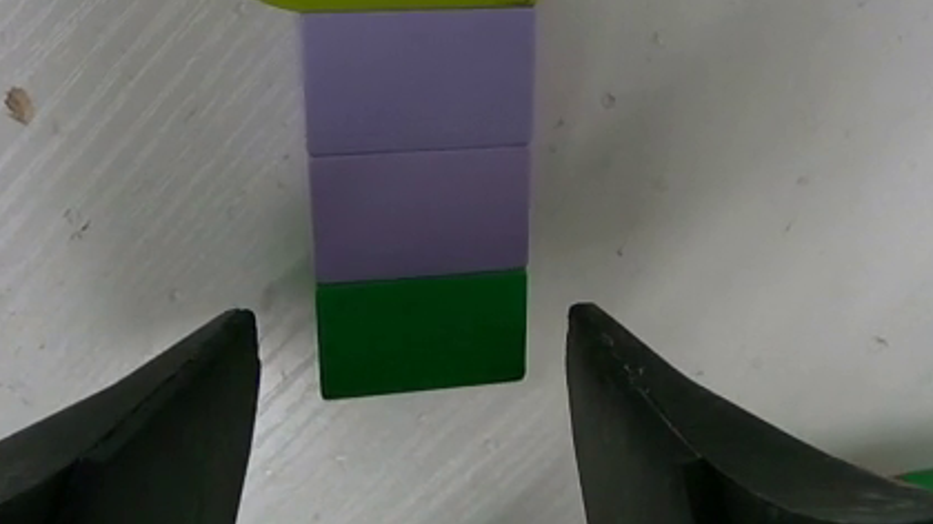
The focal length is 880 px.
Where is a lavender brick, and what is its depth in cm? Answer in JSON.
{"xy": [396, 81], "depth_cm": 11.7}
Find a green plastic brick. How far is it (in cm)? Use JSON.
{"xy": [400, 336], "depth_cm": 13.0}
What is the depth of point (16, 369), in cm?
15.4
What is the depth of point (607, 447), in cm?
11.2
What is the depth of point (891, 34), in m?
0.163
